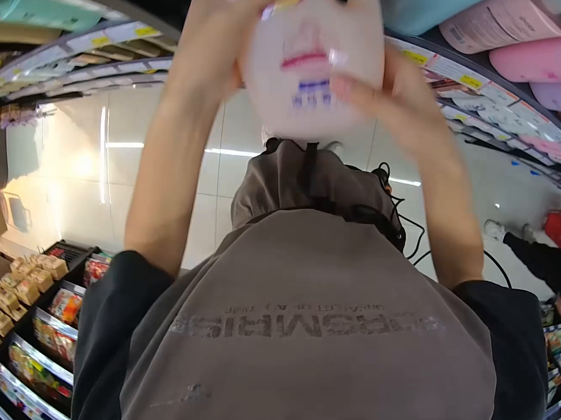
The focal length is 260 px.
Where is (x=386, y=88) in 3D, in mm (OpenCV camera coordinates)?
(88, -105, 193)

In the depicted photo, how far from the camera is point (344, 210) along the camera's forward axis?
0.381m

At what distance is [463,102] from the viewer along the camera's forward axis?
1.714ft

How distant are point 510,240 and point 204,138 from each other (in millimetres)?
1946

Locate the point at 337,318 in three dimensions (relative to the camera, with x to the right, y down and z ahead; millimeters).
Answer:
(47, 90, 202)

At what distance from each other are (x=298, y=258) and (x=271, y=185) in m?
0.194

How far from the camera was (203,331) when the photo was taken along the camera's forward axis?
186 mm

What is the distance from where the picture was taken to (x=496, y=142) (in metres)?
0.815

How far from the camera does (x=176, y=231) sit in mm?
276

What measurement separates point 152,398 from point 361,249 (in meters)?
0.254

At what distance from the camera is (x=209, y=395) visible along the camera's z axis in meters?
0.136

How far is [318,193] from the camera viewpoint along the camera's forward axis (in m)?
0.390

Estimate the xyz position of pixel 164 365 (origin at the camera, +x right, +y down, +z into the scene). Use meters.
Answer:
(-0.084, 0.108, 0.149)

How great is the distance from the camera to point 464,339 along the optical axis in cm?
17.1

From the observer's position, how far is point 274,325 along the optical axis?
19.4 centimetres
